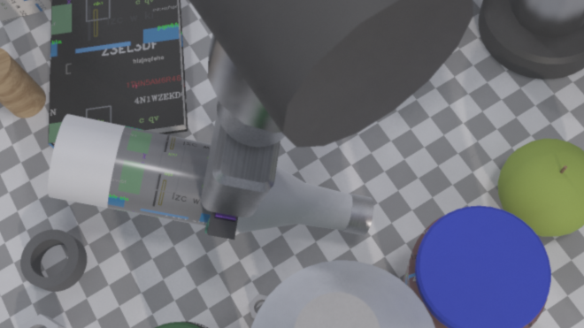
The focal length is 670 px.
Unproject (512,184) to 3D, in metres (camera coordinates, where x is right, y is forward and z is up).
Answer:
(0.167, 0.504, -0.015)

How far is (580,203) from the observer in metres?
0.486

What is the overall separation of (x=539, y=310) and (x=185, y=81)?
0.376 metres

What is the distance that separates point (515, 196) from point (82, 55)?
0.406 metres

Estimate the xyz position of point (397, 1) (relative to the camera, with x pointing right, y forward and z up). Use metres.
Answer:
(0.033, 0.211, 0.051)

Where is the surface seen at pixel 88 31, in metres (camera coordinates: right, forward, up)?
(-0.192, 0.638, 0.126)

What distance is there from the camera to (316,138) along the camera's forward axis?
0.265 m

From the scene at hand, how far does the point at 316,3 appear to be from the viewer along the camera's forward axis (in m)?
0.216

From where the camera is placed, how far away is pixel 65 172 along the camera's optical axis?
451 millimetres

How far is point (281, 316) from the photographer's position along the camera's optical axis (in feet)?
0.921

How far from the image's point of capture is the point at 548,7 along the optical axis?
532 millimetres

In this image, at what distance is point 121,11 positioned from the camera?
64.3cm

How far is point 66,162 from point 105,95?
0.174 m

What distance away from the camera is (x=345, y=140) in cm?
59.0

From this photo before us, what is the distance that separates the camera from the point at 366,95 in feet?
0.847
